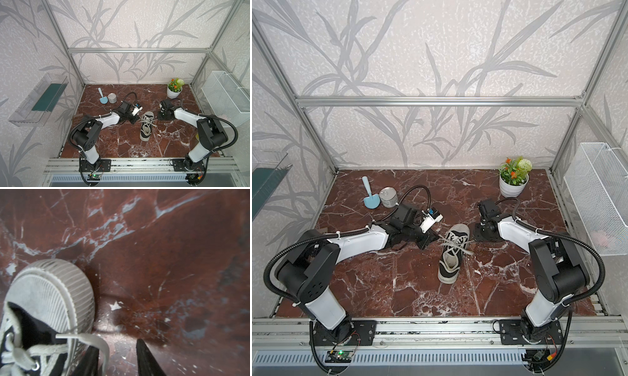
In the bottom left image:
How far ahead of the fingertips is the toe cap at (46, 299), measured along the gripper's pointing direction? About 0.9 centimetres.
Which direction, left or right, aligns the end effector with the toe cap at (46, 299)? Left.
